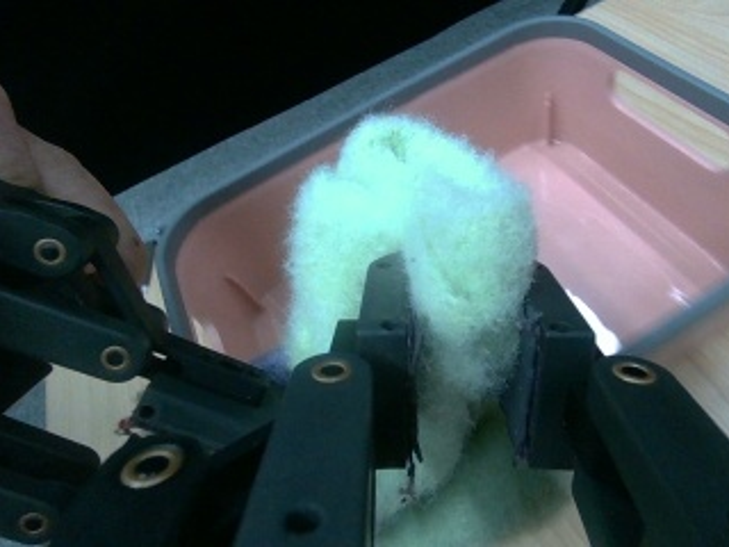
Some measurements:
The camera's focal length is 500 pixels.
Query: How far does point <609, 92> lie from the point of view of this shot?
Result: Its depth is about 26.8 centimetres.
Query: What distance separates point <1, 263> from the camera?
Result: Point <1, 263> sits about 8.7 centimetres away.
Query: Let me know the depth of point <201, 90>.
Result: About 125.6 centimetres from the camera.
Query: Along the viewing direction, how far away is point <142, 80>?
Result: Around 119.8 centimetres.
